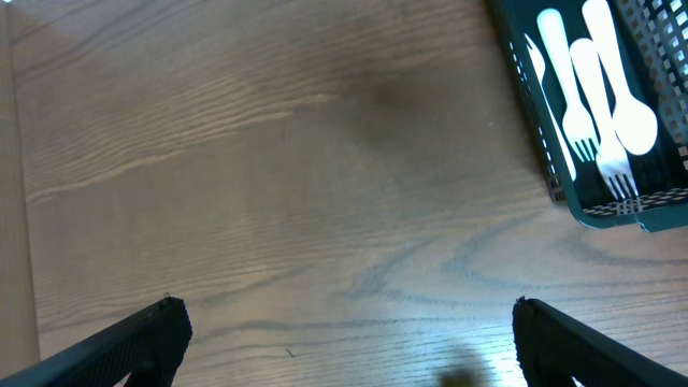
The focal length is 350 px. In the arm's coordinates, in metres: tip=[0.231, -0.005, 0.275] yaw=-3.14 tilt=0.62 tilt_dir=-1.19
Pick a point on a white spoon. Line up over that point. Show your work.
White spoon: at (634, 117)
Spot straight below the gripper: (413, 255)
Error right in the image ≈ 0.206 m
Error up in the image ≈ 0.132 m
Image right, in the arm's axes = (cos(yaw), sin(yaw)) = (cos(-3.14), sin(-3.14)) = (-1.000, -0.002)
Image up, in the arm's axes = (-sin(yaw), cos(yaw)) = (0.002, -1.000)
Move = error right · image right + error up · image up = 0.206 · (-1.000, -0.002) + 0.132 · (0.002, -1.000) = (-0.206, -0.132) m
Goal = tip + move = (0.231, -0.005) + (-0.206, -0.132) = (0.025, -0.137) m
Length of the move = √((-0.206)² + (-0.132)²) = 0.245 m
Lined up already (within 0.02 m)? 0.245 ≥ 0.02, so no
